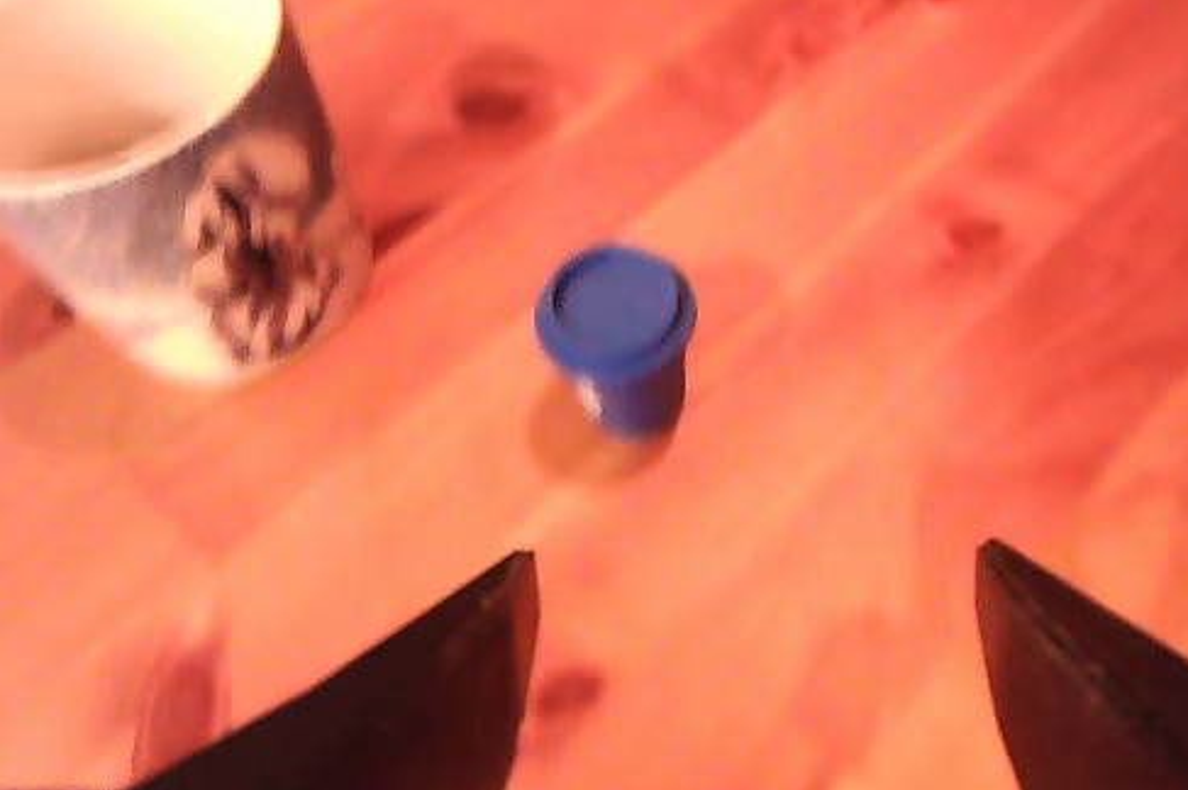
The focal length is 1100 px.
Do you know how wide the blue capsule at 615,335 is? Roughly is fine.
about 3 cm
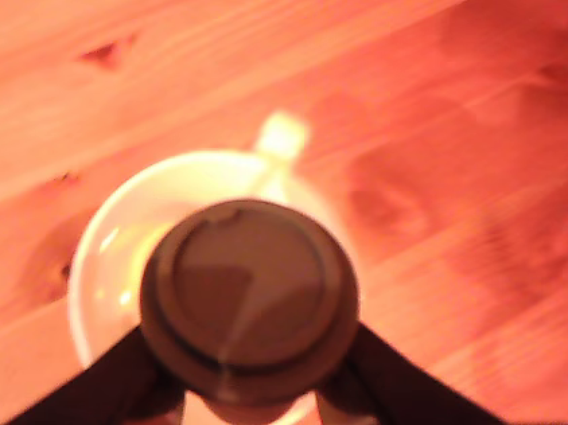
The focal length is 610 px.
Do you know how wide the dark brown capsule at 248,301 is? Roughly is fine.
about 3 cm
